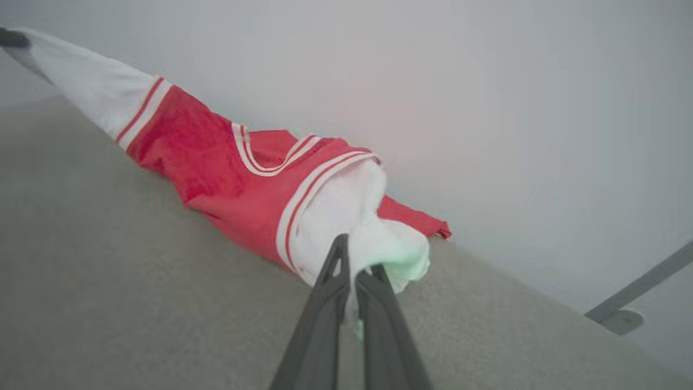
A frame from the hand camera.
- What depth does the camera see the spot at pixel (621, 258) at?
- 14.9 in
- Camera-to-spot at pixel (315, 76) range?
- 17.5 in
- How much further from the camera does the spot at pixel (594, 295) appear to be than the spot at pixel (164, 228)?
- 6.4 in
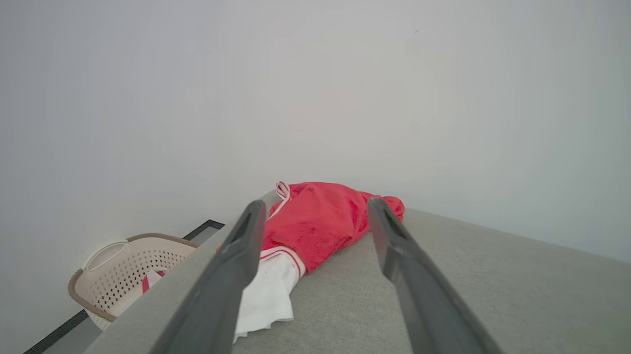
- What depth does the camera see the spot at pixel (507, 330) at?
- 10.5 in
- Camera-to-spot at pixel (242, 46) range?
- 27.1 in
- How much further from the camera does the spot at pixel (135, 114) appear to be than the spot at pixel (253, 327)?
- 15.2 in
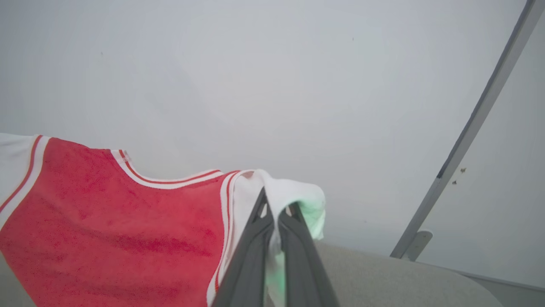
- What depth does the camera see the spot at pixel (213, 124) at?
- 20.6 in
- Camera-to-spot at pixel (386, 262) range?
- 15.9 in
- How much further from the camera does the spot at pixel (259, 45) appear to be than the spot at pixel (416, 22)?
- 3.0 in
